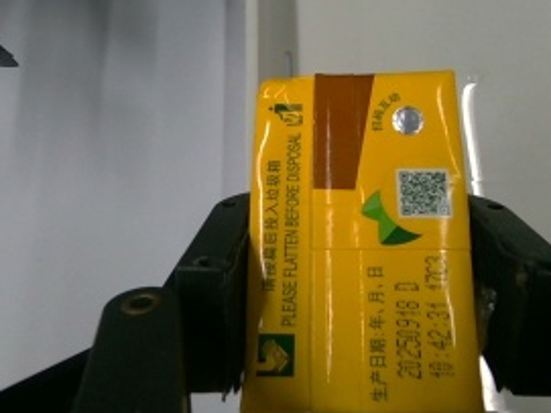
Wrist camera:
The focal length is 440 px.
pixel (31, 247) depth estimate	20.0 centimeters
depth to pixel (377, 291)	6.8 centimeters
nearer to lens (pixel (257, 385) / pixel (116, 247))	pixel (257, 385)
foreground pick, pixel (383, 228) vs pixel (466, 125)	pixel (383, 228)
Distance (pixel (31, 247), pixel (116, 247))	3.7 centimeters
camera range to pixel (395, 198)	7.1 centimeters
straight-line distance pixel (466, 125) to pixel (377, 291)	15.3 centimeters
